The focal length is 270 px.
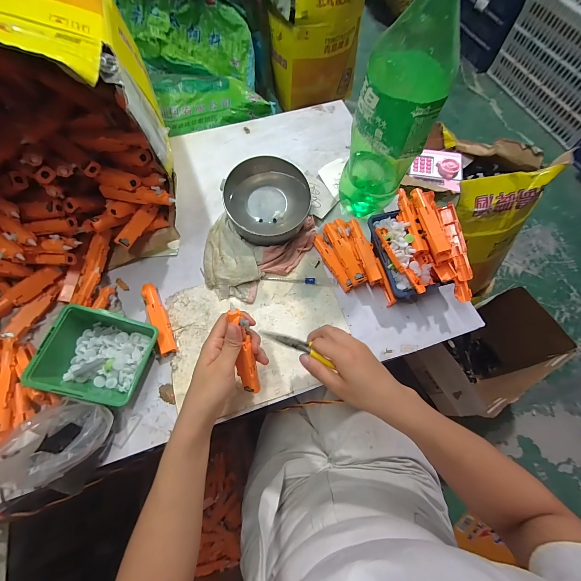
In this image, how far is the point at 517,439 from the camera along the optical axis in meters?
0.921

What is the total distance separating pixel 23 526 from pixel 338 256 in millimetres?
832

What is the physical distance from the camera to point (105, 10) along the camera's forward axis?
14.35 inches

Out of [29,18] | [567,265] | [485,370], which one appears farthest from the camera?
[567,265]

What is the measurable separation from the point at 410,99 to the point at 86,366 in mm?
537

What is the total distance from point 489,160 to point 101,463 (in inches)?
36.99

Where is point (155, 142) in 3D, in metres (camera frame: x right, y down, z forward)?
(-0.164, -0.179, 0.321)

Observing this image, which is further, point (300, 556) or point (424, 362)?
point (424, 362)

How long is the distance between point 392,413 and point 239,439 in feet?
2.118

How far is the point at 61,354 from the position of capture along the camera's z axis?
363 millimetres

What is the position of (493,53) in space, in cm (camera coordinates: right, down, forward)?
(110.2, -128.7, 144.0)

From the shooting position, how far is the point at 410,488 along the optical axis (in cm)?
40.3

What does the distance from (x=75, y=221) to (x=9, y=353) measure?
20.1 centimetres

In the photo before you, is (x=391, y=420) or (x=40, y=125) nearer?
(x=391, y=420)

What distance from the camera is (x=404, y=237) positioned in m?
0.407

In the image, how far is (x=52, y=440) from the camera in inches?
12.80

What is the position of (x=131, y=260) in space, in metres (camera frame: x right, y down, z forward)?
(-0.275, -0.052, 0.458)

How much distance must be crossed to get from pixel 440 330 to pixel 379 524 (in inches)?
10.84

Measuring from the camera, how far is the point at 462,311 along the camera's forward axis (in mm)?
436

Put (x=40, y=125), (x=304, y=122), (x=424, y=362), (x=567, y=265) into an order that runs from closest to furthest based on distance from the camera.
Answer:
(x=40, y=125)
(x=304, y=122)
(x=424, y=362)
(x=567, y=265)

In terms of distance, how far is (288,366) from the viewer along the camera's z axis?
1.316 feet

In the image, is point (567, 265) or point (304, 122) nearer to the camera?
point (304, 122)

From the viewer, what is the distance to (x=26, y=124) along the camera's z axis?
1.110 ft
